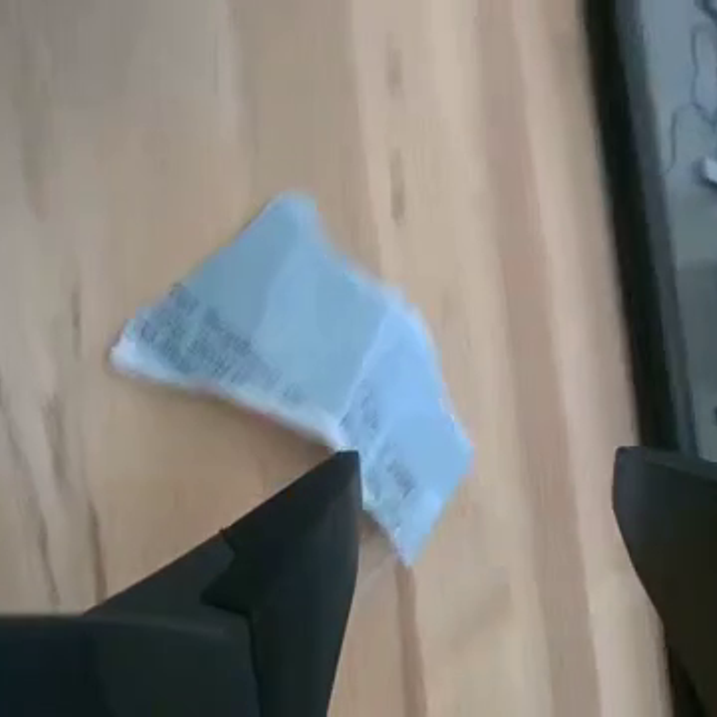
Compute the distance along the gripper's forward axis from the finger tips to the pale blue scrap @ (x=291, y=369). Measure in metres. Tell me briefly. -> 0.059m in the pointing direction.
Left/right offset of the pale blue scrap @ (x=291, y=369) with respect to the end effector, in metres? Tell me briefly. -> Something like 0.045m to the left.
